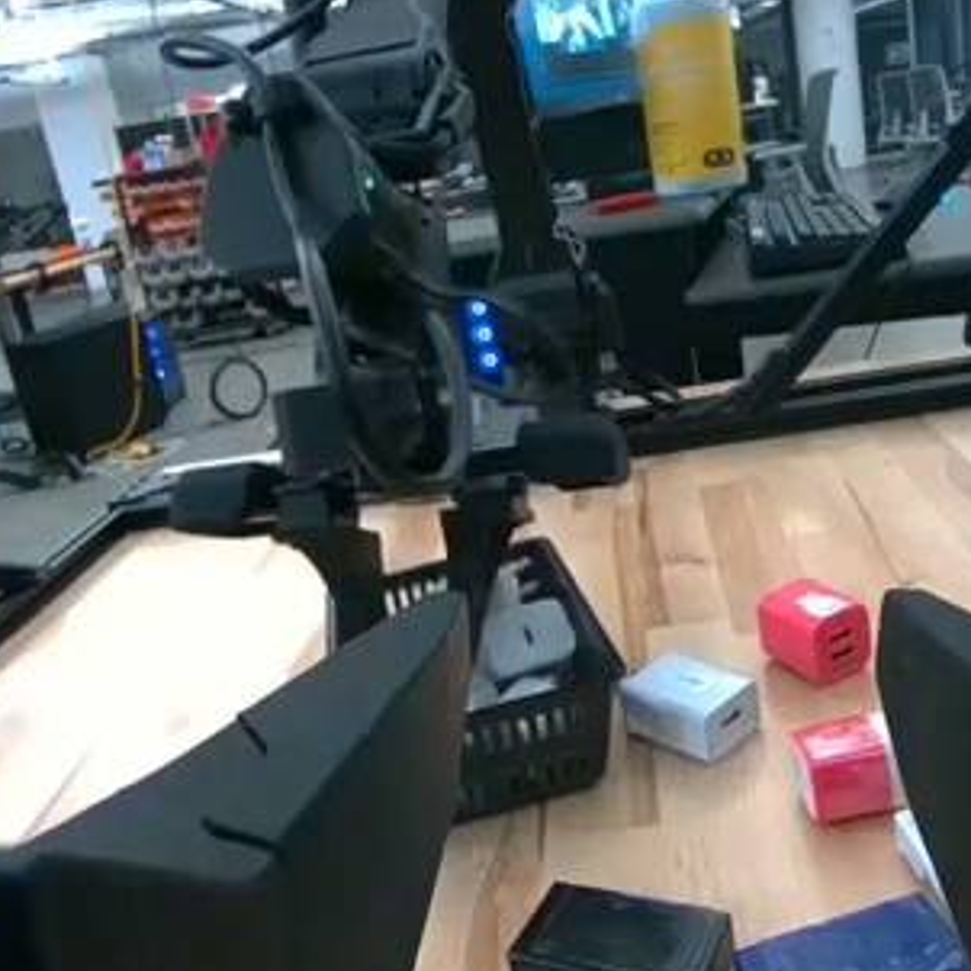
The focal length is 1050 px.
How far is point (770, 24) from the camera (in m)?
4.088
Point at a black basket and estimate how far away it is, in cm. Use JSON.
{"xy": [535, 741], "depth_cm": 39.2}
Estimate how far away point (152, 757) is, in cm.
48.6
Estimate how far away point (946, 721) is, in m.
0.090
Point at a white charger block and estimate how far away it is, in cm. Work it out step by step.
Pixel: (692, 705)
Opposite edges: (673, 746), (703, 665)
Size in pixels = √((703 - 673)² + (746 - 665)²) = 86 px
True size ≈ 3.6 cm
Depth = focal length · true size / size in pixels = 1050 · 3.6 / 86 = 44.0 cm
